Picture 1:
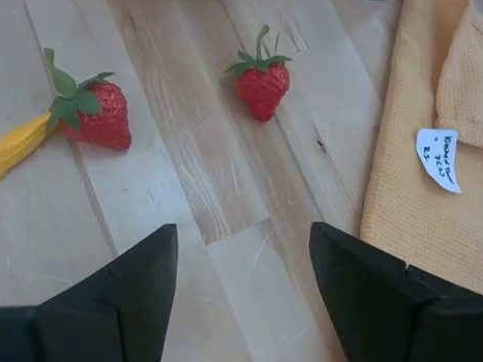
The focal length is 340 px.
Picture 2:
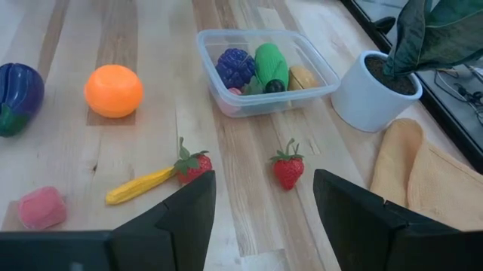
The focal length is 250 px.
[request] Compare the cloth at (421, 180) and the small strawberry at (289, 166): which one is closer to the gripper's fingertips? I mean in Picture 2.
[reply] small strawberry
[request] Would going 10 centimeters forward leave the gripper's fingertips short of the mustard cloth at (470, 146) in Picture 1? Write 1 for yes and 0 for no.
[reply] 1
